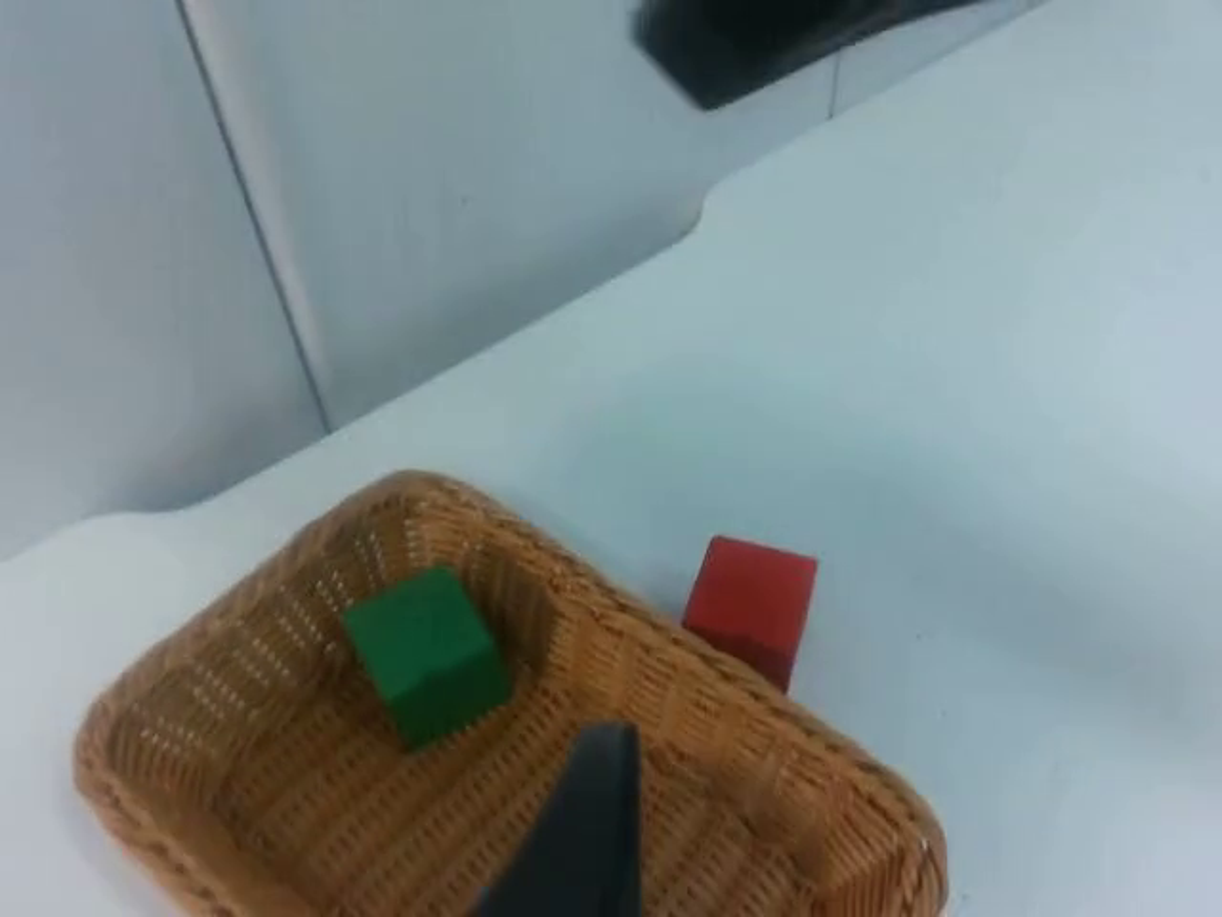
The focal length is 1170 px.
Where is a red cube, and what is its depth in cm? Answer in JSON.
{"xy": [749, 602], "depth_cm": 49.5}
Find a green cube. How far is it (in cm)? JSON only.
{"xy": [430, 656], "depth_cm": 46.8}
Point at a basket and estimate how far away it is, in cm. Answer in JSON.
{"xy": [802, 767], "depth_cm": 44.2}
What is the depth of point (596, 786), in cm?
9.8
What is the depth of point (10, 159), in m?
0.462
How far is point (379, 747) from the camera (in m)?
0.500
